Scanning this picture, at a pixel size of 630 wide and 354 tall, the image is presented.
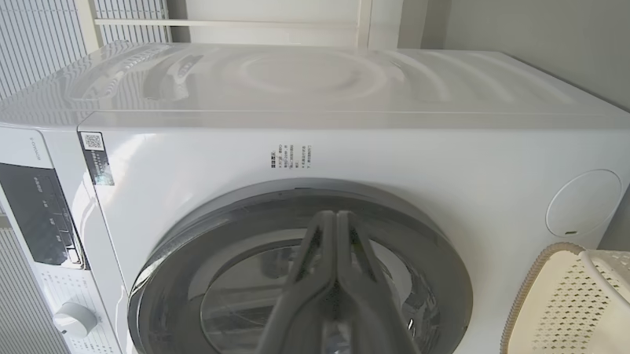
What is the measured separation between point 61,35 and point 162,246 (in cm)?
98.4

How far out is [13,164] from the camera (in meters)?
0.43

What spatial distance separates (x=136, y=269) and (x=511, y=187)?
48.5 centimetres

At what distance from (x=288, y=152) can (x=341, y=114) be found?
0.08 meters

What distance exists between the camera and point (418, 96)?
1.668 feet

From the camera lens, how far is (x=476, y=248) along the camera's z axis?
1.697 feet

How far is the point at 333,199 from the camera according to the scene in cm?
41.9

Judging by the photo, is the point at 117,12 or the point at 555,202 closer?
the point at 555,202

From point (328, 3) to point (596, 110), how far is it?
807mm

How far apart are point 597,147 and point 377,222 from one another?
281mm

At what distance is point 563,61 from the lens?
0.62 m

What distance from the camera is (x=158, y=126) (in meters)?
0.41

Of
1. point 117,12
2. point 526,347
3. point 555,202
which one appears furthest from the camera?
point 117,12

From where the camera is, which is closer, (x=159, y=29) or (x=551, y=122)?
(x=551, y=122)

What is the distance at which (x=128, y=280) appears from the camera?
0.51m

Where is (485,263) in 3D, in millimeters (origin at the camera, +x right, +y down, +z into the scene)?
(235, 120, 533)

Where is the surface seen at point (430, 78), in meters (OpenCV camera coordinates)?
(0.175, -0.152, 0.580)

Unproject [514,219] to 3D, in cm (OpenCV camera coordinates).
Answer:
(25.6, 5.5, 49.4)

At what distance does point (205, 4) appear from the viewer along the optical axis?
3.526 feet

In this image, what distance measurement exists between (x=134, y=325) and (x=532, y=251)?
1.750 ft

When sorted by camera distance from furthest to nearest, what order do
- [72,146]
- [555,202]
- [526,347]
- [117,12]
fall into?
1. [117,12]
2. [526,347]
3. [555,202]
4. [72,146]

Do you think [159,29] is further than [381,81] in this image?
Yes

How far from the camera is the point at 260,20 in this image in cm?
110.3
